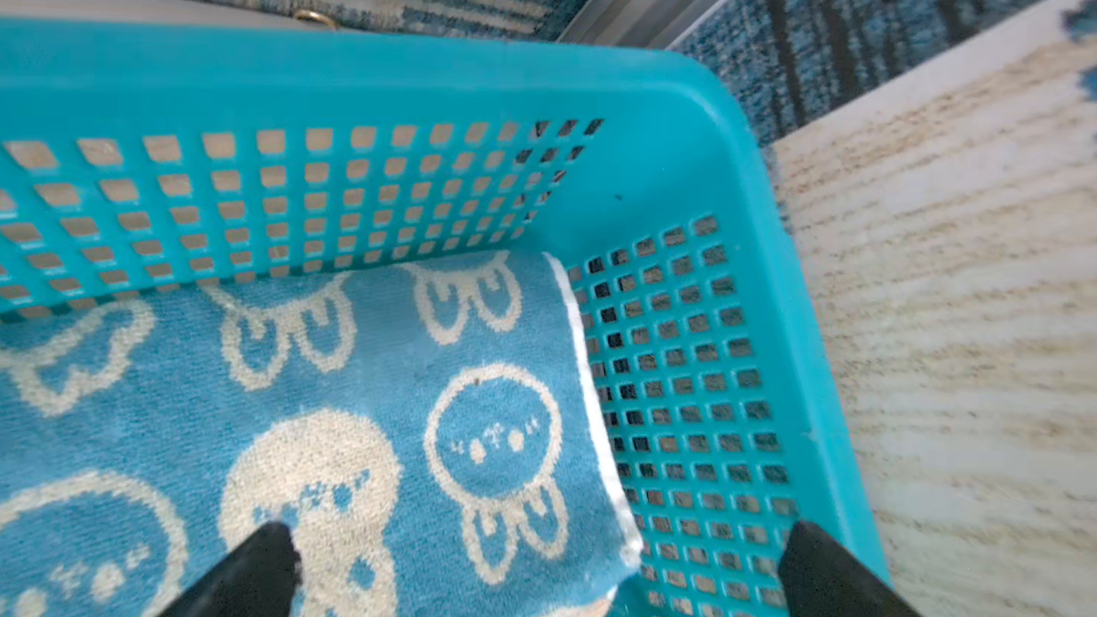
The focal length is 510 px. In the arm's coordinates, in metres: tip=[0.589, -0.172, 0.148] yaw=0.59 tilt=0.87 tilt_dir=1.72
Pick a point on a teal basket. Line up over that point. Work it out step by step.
Teal basket: at (62, 167)
Where the gripper would land: (417, 508)
Offset right in the image ≈ -0.091 m
Offset up in the image ≈ 0.071 m
Image right, in the arm's axes = (cos(yaw), sin(yaw)) = (cos(0.59), sin(0.59)) = (0.831, 0.556)
Image up, in the arm's axes = (-sin(yaw), cos(yaw)) = (-0.556, 0.831)
Move = offset right × image right + offset up × image up = -0.091 × (0.831, 0.556) + 0.071 × (-0.556, 0.831) = (-0.115, 0.008) m
Goal = tip + move = (0.589, -0.172) + (-0.115, 0.008) = (0.474, -0.164) m
Distance to move = √((-0.115)² + 0.008²) = 0.115 m
Lined up already (within 0.02 m)? 0.115 ≥ 0.02, so no
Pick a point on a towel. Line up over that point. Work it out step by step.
Towel: at (57, 460)
Where the gripper would land: (417, 508)
Offset right in the image ≈ -0.094 m
Offset up in the image ≈ 0.016 m
Image right, in the arm's axes = (cos(yaw), sin(yaw)) = (cos(0.59), sin(0.59)) = (0.831, 0.556)
Image up, in the arm's axes = (-sin(yaw), cos(yaw)) = (-0.556, 0.831)
Move = offset right × image right + offset up × image up = -0.094 × (0.831, 0.556) + 0.016 × (-0.556, 0.831) = (-0.087, -0.039) m
Goal = tip + move = (0.589, -0.172) + (-0.087, -0.039) = (0.502, -0.211) m
Distance to move = √((-0.087)² + (-0.039)²) = 0.095 m
Lined up already (within 0.02 m)? 0.095 ≥ 0.02, so no
